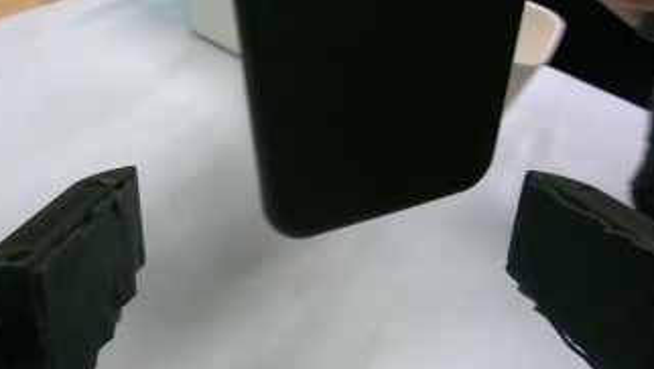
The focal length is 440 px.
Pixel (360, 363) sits 22.0 cm from the camera.
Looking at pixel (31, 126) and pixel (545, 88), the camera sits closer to pixel (31, 126).
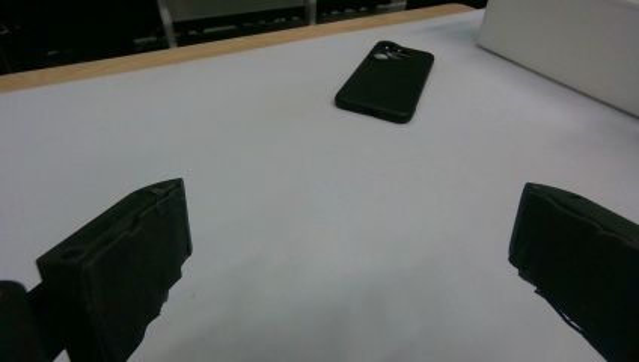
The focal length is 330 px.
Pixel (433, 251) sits 20.7 cm from the camera.
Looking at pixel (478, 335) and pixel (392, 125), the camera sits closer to pixel (478, 335).
